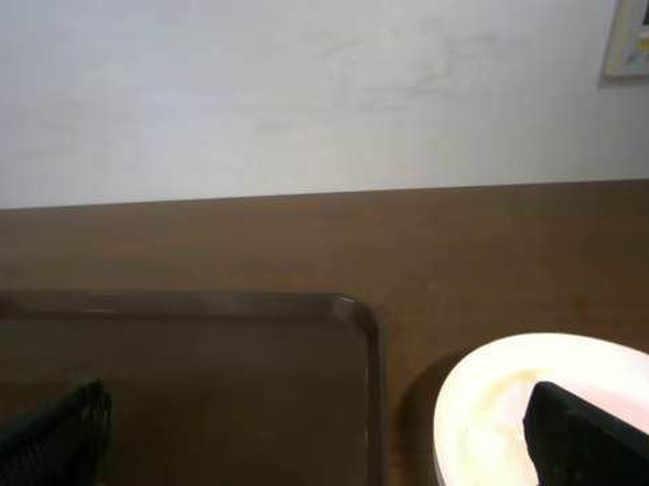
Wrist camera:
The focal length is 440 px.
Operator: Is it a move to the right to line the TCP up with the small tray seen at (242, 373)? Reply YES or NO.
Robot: NO
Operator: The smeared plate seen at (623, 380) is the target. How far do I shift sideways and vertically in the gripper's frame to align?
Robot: right by 20.8 centimetres, down by 13.7 centimetres
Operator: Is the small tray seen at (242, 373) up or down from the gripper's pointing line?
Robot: down
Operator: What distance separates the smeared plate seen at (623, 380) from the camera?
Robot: 29.4 centimetres
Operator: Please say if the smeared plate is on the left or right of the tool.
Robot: right
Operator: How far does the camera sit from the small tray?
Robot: 34.4 centimetres
